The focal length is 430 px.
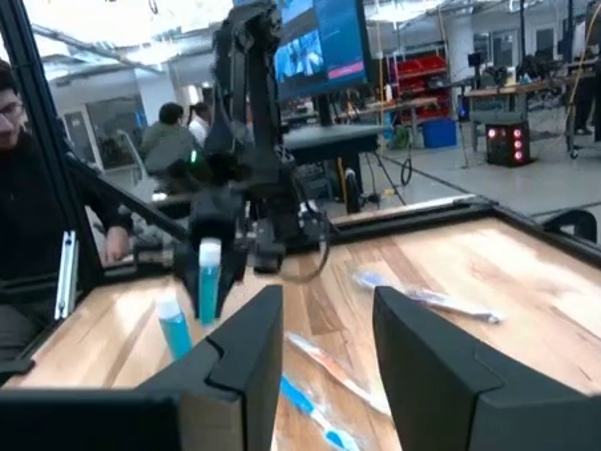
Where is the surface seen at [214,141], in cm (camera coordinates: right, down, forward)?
(-11.9, -11.6, 59.4)

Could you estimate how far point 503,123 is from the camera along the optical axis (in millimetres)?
4683

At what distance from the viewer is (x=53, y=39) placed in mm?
4209

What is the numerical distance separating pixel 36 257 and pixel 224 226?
52.7cm

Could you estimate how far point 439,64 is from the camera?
17.014 ft

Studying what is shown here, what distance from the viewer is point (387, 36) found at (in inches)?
194.56

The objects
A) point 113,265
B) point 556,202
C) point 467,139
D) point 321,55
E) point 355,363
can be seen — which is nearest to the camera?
point 355,363

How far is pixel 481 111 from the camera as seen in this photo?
5334 millimetres

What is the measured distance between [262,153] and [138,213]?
239mm

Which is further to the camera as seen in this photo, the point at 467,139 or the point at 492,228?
the point at 467,139

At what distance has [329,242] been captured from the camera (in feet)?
2.468

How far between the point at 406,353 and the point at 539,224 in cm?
66.1

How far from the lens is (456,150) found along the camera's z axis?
5.735 metres

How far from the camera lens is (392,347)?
3.44 inches

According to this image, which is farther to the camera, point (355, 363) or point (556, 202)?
point (556, 202)

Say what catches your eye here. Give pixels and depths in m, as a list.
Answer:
- white cap (210, 254): 0.473 m

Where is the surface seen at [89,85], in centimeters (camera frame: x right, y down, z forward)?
(-217.2, -143.7, 437.7)

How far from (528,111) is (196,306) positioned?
18.741 ft
